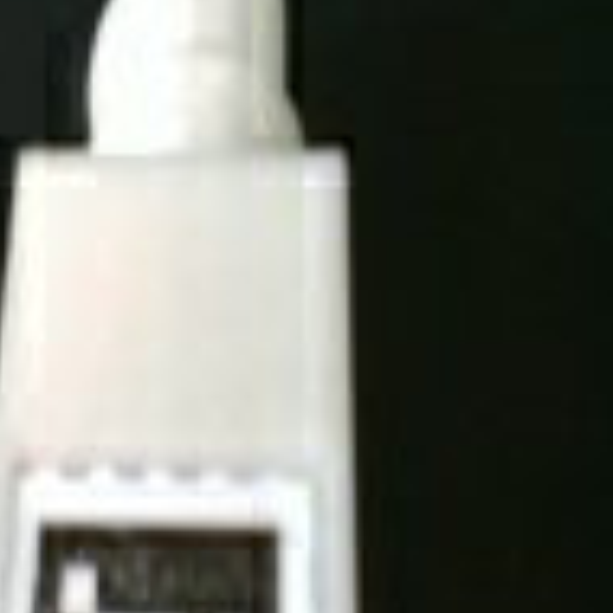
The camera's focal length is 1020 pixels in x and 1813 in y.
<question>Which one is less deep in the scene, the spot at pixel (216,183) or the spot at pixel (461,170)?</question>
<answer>spot at pixel (216,183)</answer>
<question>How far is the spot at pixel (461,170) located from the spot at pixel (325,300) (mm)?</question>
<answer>49</answer>
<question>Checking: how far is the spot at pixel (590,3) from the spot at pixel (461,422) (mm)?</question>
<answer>43</answer>
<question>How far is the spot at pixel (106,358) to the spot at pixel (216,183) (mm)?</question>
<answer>14</answer>
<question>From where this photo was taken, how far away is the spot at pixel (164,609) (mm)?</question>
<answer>77</answer>
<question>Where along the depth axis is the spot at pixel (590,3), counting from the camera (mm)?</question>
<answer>144</answer>
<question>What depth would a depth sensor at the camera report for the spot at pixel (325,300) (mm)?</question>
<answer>88</answer>
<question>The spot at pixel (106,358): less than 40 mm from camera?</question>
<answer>no</answer>
